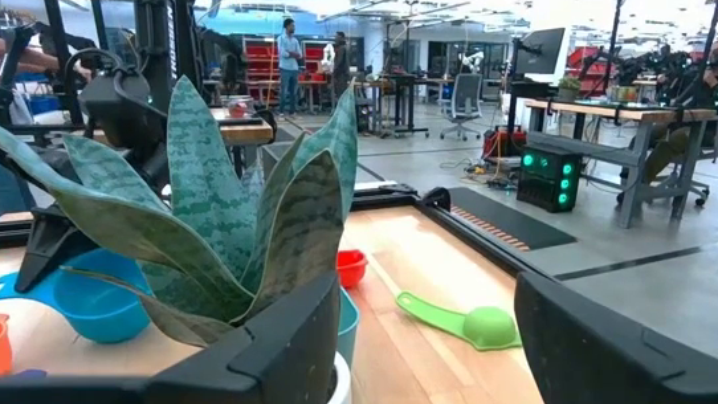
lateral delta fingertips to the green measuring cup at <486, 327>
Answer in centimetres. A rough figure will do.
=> right: 8 centimetres
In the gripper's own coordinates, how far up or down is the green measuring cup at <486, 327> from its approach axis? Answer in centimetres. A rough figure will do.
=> down: 18 centimetres
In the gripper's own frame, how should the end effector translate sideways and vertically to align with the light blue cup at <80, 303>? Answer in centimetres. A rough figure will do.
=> left: 31 centimetres, down: 15 centimetres
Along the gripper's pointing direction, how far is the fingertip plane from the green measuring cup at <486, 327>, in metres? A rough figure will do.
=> 0.25 metres
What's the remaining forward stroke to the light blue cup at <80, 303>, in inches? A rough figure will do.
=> 10 inches
